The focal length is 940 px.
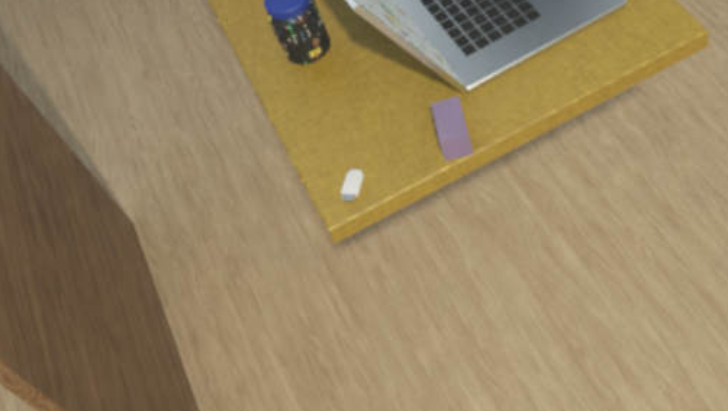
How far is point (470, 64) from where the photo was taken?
1154 millimetres

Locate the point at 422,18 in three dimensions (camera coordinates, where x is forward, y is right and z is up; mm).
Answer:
(1223, 77, 246)

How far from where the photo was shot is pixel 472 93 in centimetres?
114.3

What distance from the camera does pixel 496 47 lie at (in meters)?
1.160

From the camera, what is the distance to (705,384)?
58.94 inches

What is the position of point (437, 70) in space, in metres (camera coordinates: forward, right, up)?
(1.089, 0.086, 0.158)

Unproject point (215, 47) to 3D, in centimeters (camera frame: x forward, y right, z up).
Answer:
(228.3, -35.5, 38.0)

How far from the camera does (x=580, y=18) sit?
3.776 feet

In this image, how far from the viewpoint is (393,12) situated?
44.81 inches

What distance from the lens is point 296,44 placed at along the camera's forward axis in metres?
1.209

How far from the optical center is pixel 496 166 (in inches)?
73.28

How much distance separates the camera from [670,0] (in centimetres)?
114.5
